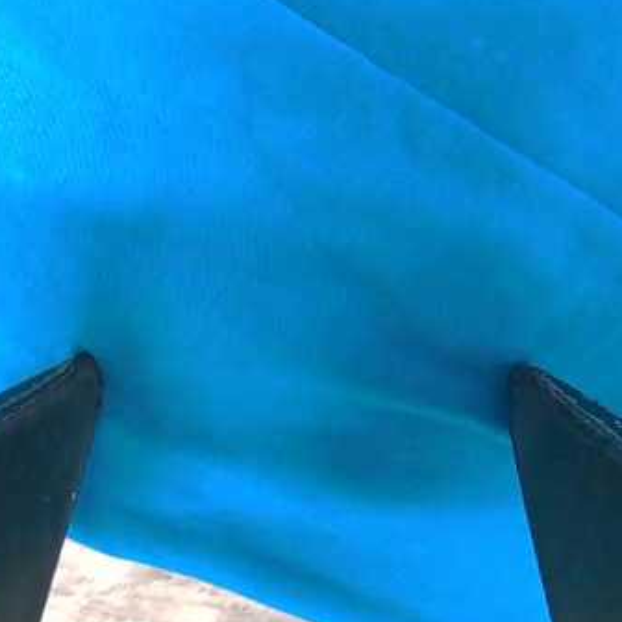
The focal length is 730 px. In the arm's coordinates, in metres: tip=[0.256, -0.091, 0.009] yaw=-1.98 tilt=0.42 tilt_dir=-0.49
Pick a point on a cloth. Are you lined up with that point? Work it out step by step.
Cloth: at (317, 134)
Where the gripper would land: (299, 377)
Offset right in the picture ≈ 0.004 m
Offset up in the picture ≈ 0.051 m
Picture right, in the arm's axes = (cos(yaw), sin(yaw)) = (cos(-1.98), sin(-1.98)) = (-0.398, -0.917)
Picture up, in the arm's axes = (-sin(yaw), cos(yaw)) = (0.917, -0.398)
Move = offset right · picture right + offset up · picture up = 0.004 · (-0.398, -0.917) + 0.051 · (0.917, -0.398) = (0.045, -0.024) m
Target = tip + move = (0.256, -0.091) + (0.045, -0.024) = (0.301, -0.115) m
Length of the move = √(0.045² + (-0.024)²) = 0.051 m
Lined up (within 0.02 m)? 0.051 ≥ 0.02, so no
